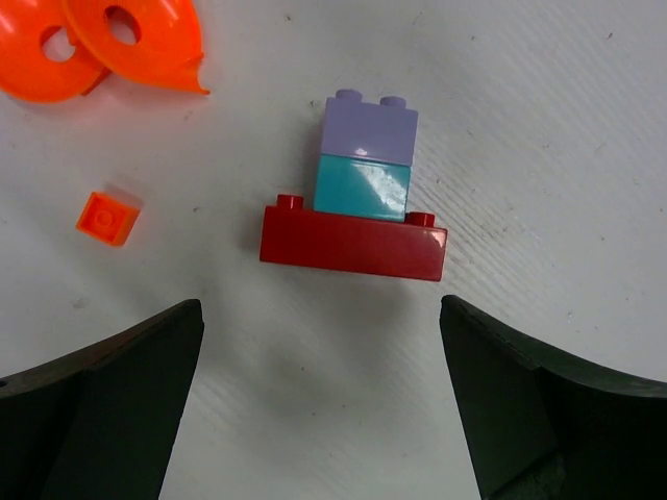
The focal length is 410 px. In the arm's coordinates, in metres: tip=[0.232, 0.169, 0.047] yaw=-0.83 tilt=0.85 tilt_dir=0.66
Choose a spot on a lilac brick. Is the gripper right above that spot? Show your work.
Lilac brick: pixel (370, 126)
Where the gripper would land: (318, 297)
Error right in the image ≈ 0.017 m
Error up in the image ≈ 0.062 m
Image right, in the arm's axes = (cos(yaw), sin(yaw)) = (cos(-0.83), sin(-0.83)) = (0.675, -0.738)
Image up, in the arm's axes = (-sin(yaw), cos(yaw)) = (0.738, 0.675)
Move = error right · image right + error up · image up = 0.017 · (0.675, -0.738) + 0.062 · (0.738, 0.675) = (0.057, 0.029) m
Goal = tip + move = (0.232, 0.169) + (0.057, 0.029) = (0.289, 0.198) m
Distance to move = √(0.057² + 0.029²) = 0.064 m
Lined up (within 0.02 m)? 0.064 ≥ 0.02, so no
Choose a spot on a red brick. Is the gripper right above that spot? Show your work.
Red brick: pixel (353, 243)
Where the gripper would land: (318, 297)
Error right in the image ≈ 0.011 m
Error up in the image ≈ 0.022 m
Image right, in the arm's axes = (cos(yaw), sin(yaw)) = (cos(-0.83), sin(-0.83)) = (0.675, -0.738)
Image up, in the arm's axes = (-sin(yaw), cos(yaw)) = (0.738, 0.675)
Move = error right · image right + error up · image up = 0.011 · (0.675, -0.738) + 0.022 · (0.738, 0.675) = (0.024, 0.007) m
Goal = tip + move = (0.232, 0.169) + (0.024, 0.007) = (0.256, 0.176) m
Distance to move = √(0.024² + 0.007²) = 0.025 m
Lined up (within 0.02 m)? 0.025 ≥ 0.02, so no
